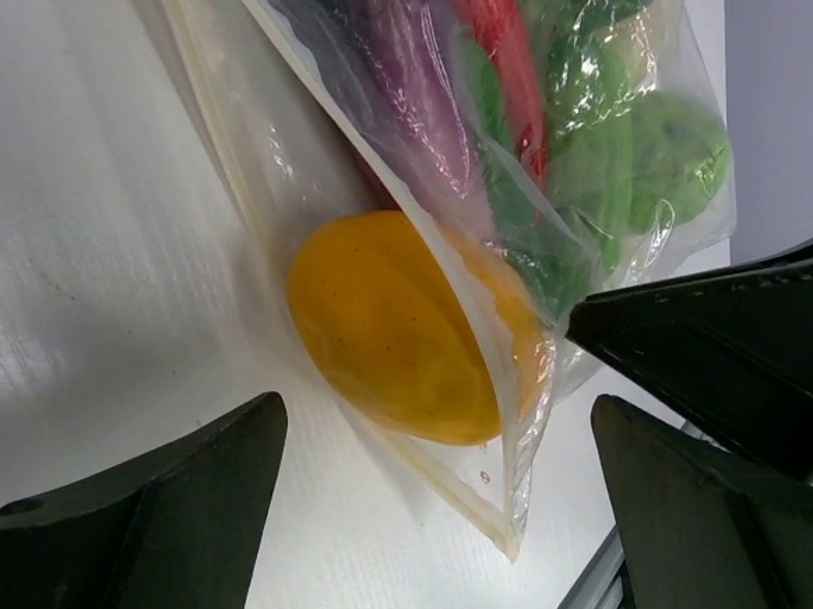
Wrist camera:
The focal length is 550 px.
* **Euclidean distance to the red chili from fingertips:** 5.2 inches
* **the bag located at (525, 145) left/right of gripper:** right
* **the yellow fruit located at (377, 313) left/right of gripper:** left
